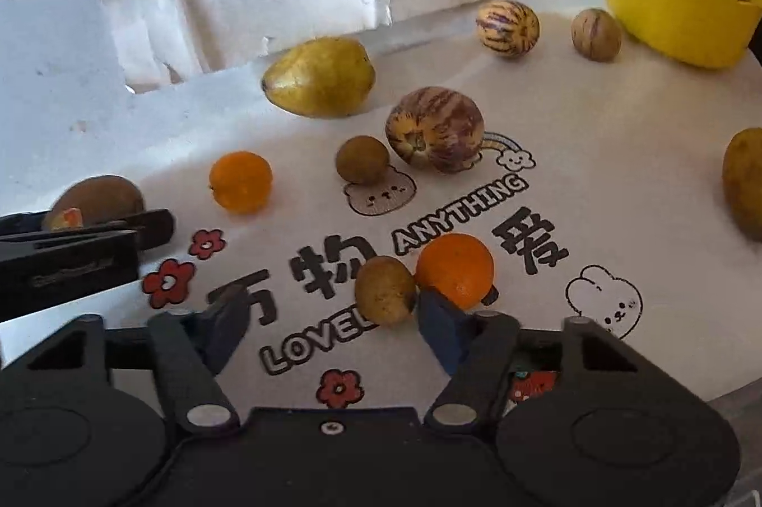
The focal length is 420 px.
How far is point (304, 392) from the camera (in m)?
0.159
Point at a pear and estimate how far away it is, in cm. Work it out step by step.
Location: (320, 77)
Endpoints: (262, 77), (375, 77)
Apparent span = 375 - 262 = 113 px
True span ≈ 7.3 cm
Depth = focal length × true span / apparent span = 420 × 7.3 / 113 = 27.1 cm
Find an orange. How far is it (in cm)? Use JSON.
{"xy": [455, 268], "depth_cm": 16.5}
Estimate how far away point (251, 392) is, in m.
0.162
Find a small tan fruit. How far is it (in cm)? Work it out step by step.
Location: (384, 288)
Endpoints: (380, 325), (390, 257)
Apparent span = √((390 - 380)² + (325 - 257)²) = 69 px
True span ≈ 2.8 cm
Depth = focal length × true span / apparent span = 420 × 2.8 / 69 = 17.0 cm
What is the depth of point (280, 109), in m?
0.296
